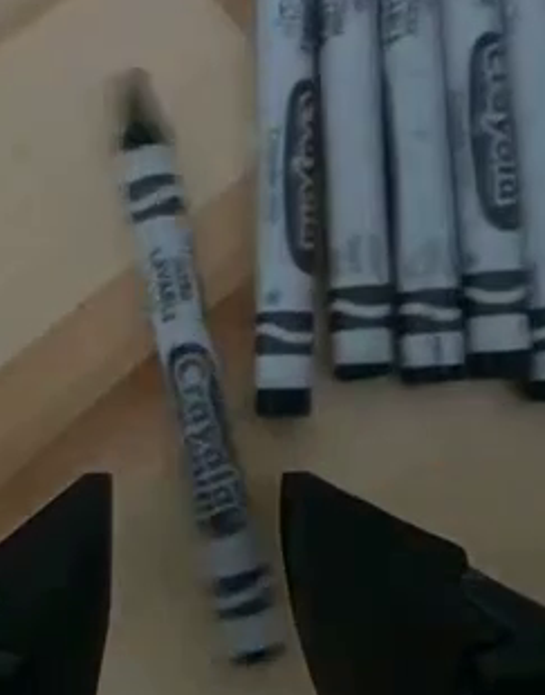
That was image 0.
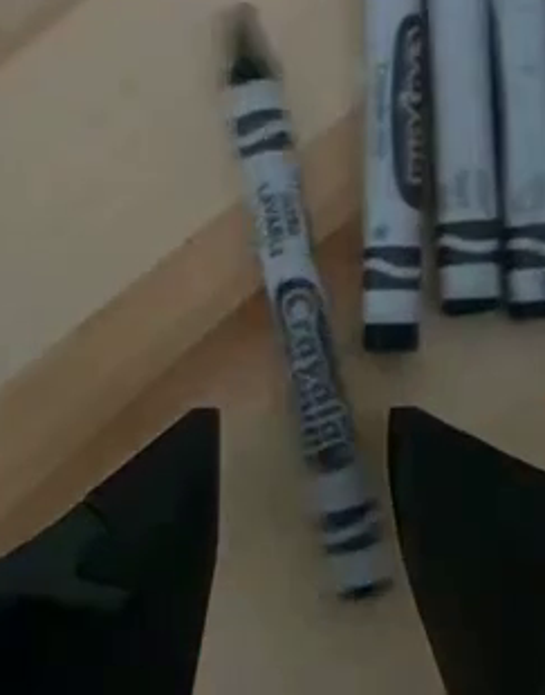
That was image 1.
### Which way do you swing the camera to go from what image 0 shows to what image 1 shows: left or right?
left

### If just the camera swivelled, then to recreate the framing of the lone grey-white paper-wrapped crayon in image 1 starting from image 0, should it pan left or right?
left

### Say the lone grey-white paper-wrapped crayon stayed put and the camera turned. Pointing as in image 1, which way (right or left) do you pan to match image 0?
right

